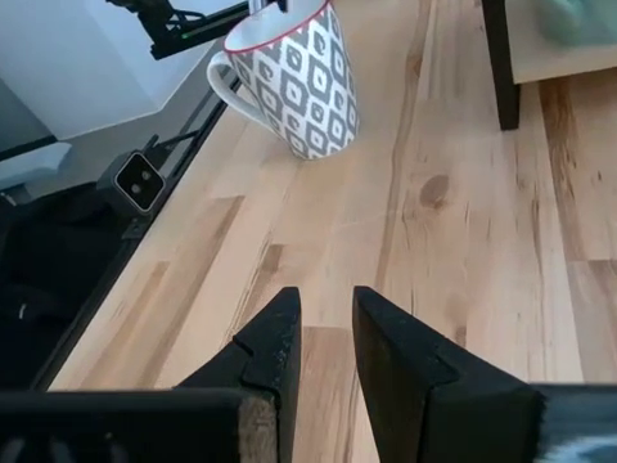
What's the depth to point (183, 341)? 26.6 centimetres
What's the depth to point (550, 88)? 29.9 centimetres
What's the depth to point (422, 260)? 24.1 centimetres
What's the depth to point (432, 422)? 6.3 centimetres
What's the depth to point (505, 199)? 24.8 centimetres
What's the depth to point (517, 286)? 21.0 centimetres
